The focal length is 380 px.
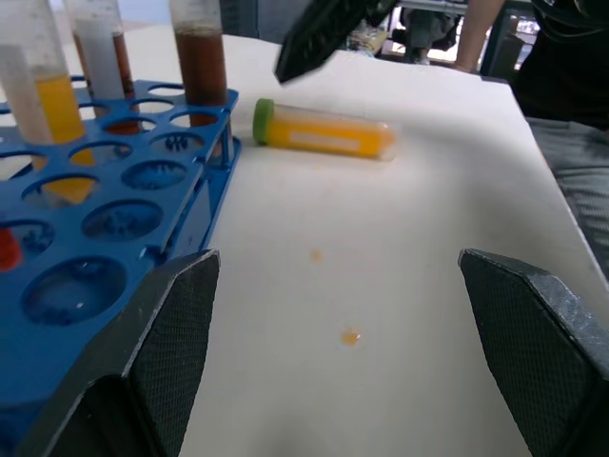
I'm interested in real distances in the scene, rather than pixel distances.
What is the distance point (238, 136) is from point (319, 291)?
187mm

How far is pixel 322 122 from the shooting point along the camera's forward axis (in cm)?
29.7

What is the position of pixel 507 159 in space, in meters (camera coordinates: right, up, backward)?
(0.177, 0.059, -0.323)

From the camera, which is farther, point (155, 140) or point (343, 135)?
point (343, 135)

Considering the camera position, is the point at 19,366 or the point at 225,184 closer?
the point at 19,366

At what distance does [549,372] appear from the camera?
0.065 m

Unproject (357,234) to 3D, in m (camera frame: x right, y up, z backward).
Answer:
(0.030, -0.004, -0.214)

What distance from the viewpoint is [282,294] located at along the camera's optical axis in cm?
17.2

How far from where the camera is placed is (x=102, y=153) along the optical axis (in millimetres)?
191

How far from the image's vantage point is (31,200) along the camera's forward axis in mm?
150

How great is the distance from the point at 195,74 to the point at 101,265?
15.4cm

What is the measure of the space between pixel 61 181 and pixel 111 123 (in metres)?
0.063

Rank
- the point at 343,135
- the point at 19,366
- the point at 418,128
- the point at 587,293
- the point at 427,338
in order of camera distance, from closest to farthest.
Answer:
1. the point at 19,366
2. the point at 427,338
3. the point at 587,293
4. the point at 343,135
5. the point at 418,128

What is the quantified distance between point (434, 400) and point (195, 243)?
0.122m

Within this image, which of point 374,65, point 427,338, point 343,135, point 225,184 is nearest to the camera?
point 427,338

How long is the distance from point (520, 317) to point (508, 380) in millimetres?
15

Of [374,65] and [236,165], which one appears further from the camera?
[374,65]

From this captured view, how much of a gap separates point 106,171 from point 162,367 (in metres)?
0.128

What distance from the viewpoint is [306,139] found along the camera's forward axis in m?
0.298

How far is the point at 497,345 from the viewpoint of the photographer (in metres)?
0.082

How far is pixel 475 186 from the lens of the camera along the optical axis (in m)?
0.276

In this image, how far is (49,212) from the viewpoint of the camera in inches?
5.39

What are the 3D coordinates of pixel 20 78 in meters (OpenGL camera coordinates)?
(-0.125, 0.066, -0.163)
